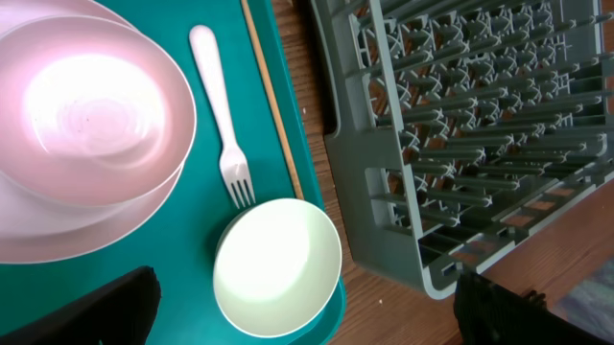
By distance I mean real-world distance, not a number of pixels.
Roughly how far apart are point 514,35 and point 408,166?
303 millimetres

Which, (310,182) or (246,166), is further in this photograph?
(310,182)

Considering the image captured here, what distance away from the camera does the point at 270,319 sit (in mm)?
281

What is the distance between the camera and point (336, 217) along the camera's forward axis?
1.135 ft

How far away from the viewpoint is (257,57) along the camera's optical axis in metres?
0.289

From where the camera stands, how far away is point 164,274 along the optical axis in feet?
0.871

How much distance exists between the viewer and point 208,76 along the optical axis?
0.263 meters

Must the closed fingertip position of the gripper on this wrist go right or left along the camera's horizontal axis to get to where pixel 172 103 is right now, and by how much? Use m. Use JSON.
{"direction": "left", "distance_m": 0.104}

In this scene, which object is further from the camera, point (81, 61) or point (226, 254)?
point (226, 254)

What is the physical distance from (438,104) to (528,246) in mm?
360

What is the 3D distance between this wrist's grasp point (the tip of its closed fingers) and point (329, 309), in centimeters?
26.6

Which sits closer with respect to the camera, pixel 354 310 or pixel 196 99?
pixel 196 99

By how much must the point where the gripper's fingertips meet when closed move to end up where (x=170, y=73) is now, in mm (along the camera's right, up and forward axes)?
(-98, 106, 128)

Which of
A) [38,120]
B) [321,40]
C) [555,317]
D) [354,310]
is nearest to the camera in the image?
[555,317]

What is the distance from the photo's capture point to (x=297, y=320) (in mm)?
282

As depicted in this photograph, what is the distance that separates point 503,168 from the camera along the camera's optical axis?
409mm

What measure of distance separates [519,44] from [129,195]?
0.532 metres

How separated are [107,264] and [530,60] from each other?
1.868 ft

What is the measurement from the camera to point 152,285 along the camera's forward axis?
9.2cm

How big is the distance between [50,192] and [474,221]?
1.400ft

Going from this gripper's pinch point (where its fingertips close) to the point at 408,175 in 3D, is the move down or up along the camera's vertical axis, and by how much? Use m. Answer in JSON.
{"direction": "up", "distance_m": 0.032}

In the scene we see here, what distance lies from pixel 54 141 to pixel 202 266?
150 mm

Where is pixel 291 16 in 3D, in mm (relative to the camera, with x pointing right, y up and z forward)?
(-17, 156, 309)

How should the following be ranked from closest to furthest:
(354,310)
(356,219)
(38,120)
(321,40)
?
(38,120)
(321,40)
(356,219)
(354,310)

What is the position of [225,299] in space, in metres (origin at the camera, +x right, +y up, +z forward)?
(-0.069, -0.106, 0.261)

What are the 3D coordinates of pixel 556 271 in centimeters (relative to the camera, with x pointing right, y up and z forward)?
(46.0, -18.2, 56.9)

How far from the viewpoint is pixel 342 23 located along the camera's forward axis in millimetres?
267
